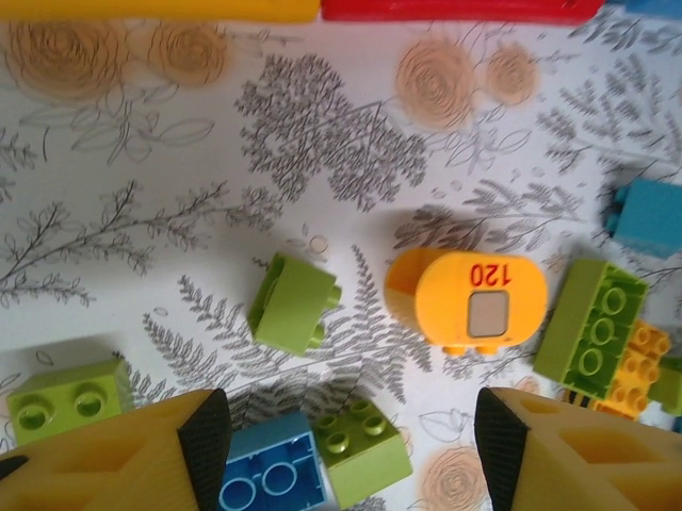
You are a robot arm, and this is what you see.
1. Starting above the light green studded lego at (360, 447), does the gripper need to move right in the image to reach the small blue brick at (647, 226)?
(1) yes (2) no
1
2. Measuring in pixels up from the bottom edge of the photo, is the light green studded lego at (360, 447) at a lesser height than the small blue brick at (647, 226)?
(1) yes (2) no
1
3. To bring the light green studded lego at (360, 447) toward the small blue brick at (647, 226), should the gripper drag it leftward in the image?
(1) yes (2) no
2
